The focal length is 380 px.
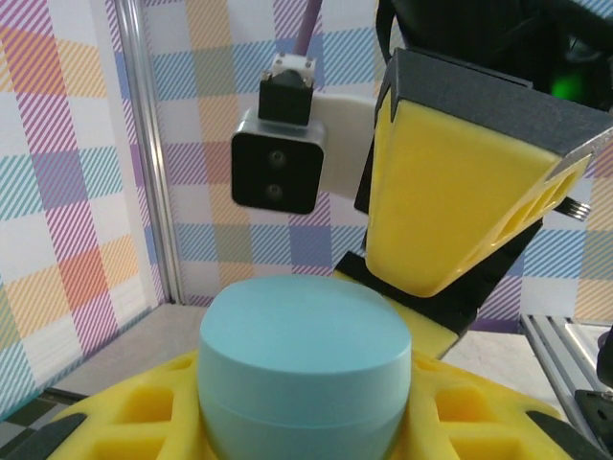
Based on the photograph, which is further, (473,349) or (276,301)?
(473,349)

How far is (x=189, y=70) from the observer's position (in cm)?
74.7

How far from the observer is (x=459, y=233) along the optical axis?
7.8cm

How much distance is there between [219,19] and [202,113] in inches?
6.96

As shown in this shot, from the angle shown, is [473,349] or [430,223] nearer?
[430,223]

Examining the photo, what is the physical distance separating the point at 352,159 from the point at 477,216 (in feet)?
0.323

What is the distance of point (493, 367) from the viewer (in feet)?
1.798

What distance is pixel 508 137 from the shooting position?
71 mm

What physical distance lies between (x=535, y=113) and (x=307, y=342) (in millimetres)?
69

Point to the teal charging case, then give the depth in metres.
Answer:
(302,369), 0.053 metres

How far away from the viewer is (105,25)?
0.696 metres

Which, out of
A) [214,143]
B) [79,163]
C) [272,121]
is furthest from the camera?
[214,143]

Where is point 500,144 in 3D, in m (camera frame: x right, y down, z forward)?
(0.037, -0.016, 0.070)

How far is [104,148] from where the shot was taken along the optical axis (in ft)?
2.316

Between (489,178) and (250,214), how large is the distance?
2.427 feet

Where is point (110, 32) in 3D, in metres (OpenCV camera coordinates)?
(-0.362, -0.378, 0.707)

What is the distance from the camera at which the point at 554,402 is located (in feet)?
1.554

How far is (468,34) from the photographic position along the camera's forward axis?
170 millimetres
